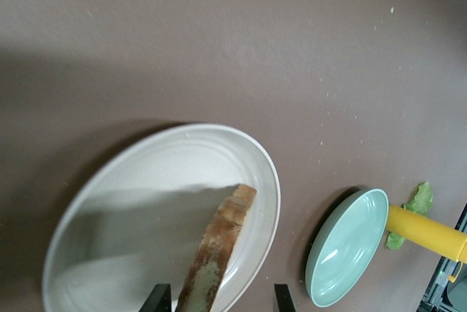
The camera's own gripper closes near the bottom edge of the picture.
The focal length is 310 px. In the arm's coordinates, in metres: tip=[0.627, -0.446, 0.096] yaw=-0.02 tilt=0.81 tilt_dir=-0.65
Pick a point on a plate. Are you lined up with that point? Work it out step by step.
Plate: pixel (129, 234)
Spot straight below the gripper: (199, 277)
Offset right in the image ≈ -0.011 m
Offset up in the image ≈ -0.011 m, ignoring height (the point only appears above the landing spot because of the viewpoint)
Image right, in the arm's axes = (cos(yaw), sin(yaw)) = (cos(-0.02), sin(-0.02)) = (1.000, -0.020)
Image up, in the arm's axes = (-sin(yaw), cos(yaw)) = (0.020, 1.000)
Move = offset right × image right + offset up × image up = -0.011 × (1.000, -0.020) + (-0.011) × (0.020, 1.000) = (-0.011, -0.011) m
New position = tip + move = (0.627, -0.446) + (-0.011, -0.011) = (0.616, -0.457) m
Length of the move = √((-0.011)² + (-0.011)²) = 0.016 m
Lined up (within 0.02 m)? 0.016 < 0.02, so yes
